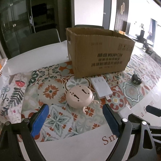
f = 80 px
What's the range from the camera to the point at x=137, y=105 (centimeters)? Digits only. 20.3
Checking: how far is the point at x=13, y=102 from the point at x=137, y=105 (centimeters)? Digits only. 39.3
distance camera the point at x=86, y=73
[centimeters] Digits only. 26.1
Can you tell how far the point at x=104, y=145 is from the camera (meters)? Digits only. 0.132
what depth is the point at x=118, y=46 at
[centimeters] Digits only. 20.3
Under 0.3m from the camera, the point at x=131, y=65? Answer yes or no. no
